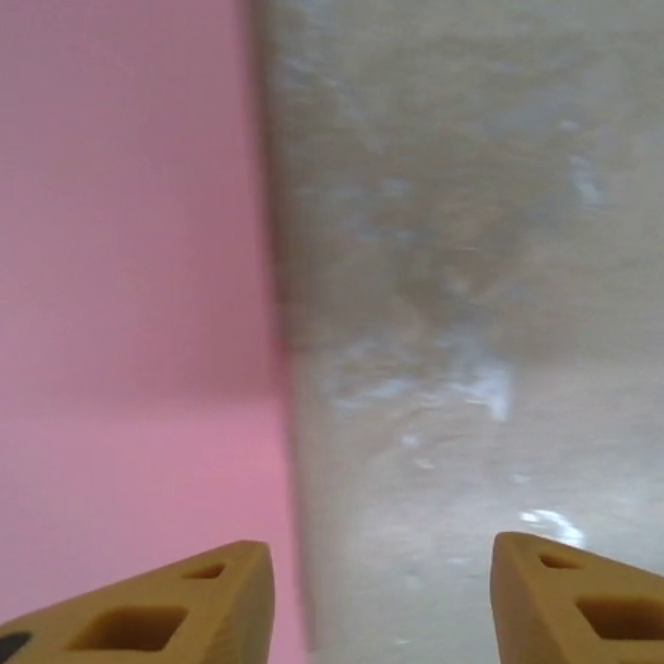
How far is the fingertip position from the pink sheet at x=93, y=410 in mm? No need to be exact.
85
